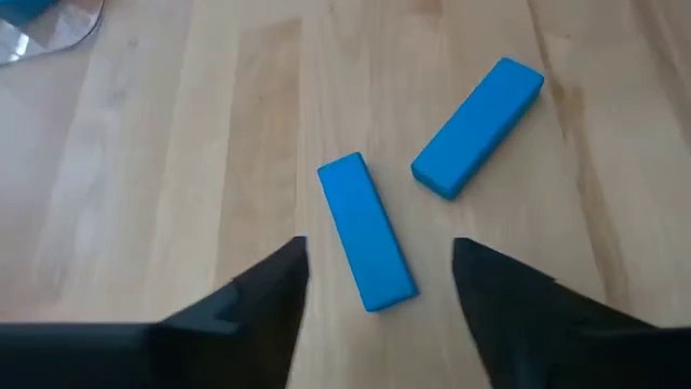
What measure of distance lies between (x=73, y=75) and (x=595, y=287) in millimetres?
393

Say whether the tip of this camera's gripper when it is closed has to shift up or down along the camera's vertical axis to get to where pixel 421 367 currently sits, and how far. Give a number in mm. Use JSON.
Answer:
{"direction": "down", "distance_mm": 56}

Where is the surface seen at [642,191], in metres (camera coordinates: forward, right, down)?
(0.155, 0.132, -0.003)

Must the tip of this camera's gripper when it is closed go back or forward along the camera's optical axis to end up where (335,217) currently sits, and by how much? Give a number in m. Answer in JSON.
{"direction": "forward", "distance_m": 0.064}

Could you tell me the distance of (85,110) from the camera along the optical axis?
27.2 cm

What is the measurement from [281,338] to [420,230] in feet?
0.363

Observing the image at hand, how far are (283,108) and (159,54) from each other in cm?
13.1

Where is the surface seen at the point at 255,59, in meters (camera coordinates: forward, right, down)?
(0.243, -0.065, -0.096)

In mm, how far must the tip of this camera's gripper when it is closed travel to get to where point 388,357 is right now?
73

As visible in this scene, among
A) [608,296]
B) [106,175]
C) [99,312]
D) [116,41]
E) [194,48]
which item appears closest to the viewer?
[608,296]

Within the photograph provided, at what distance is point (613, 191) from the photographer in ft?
0.519

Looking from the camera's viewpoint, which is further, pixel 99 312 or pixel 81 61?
pixel 81 61

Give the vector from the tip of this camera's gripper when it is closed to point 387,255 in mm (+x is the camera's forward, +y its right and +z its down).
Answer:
(51, 8, 7)

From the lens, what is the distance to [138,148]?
243 mm

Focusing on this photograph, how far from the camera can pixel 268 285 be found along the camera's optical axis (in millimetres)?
73

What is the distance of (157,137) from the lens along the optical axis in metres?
0.242

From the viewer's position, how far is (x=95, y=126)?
0.263 m

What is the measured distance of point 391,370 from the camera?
0.157 m

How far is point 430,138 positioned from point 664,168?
105mm

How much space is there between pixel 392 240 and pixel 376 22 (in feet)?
0.488

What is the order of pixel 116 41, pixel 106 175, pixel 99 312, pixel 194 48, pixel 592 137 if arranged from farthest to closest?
pixel 116 41, pixel 194 48, pixel 106 175, pixel 99 312, pixel 592 137

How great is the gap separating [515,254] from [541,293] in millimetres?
100

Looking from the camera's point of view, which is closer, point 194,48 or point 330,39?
point 330,39

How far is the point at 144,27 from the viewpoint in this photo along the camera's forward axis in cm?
29.0

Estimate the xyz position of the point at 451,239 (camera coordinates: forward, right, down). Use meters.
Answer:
(0.169, 0.050, 0.020)

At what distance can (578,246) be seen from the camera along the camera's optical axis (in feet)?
0.507
